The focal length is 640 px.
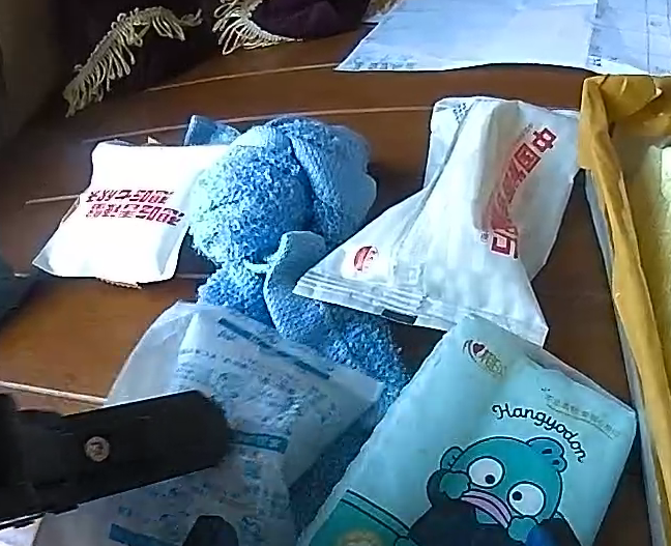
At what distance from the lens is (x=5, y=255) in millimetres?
320

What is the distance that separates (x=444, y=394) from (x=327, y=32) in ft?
1.116

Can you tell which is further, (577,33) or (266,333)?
(577,33)

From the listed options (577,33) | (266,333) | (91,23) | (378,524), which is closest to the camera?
(378,524)

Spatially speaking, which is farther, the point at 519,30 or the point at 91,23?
the point at 91,23

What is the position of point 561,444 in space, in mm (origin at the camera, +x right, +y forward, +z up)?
(52, 136, -39)

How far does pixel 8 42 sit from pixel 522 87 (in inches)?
14.45

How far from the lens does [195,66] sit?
443 mm

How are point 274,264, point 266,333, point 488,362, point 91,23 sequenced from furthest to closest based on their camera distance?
point 91,23
point 274,264
point 266,333
point 488,362

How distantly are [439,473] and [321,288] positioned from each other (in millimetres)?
76

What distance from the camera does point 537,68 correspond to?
1.052ft

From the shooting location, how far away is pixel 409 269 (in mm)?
181

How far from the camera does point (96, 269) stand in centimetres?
24.3

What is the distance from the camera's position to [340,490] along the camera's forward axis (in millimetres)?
126

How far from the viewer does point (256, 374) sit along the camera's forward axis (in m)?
0.159

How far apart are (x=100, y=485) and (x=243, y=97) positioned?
0.985ft

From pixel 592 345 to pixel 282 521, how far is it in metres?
0.107

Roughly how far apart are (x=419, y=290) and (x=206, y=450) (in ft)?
0.244

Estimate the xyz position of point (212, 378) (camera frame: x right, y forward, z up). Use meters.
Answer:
(-0.031, 0.156, -0.026)

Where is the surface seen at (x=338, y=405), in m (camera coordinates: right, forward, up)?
(0.001, 0.161, -0.034)

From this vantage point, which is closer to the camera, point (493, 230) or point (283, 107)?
point (493, 230)

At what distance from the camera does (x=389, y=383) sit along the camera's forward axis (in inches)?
6.86

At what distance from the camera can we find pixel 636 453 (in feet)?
0.490
